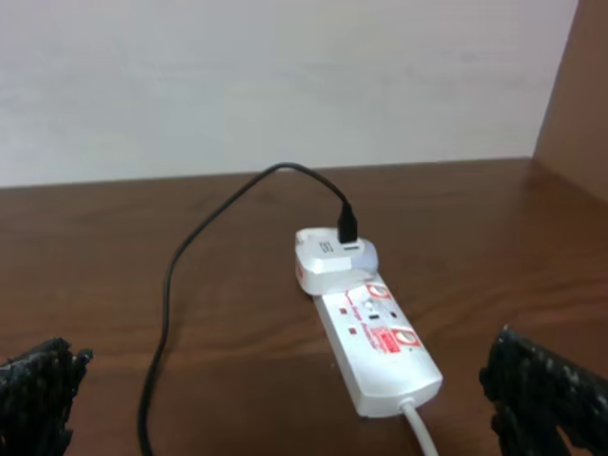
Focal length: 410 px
Q: How far ahead of your fingertips is the socket seen at <379, 345>, counting only the way the gripper faces? (Unit: centimetres)
A: 17.1
Q: In which direction and by how much should the end effector translate sideways to align with the socket seen at <379, 345>? (Unit: centimetres) Count right as positive.
A: 8.0
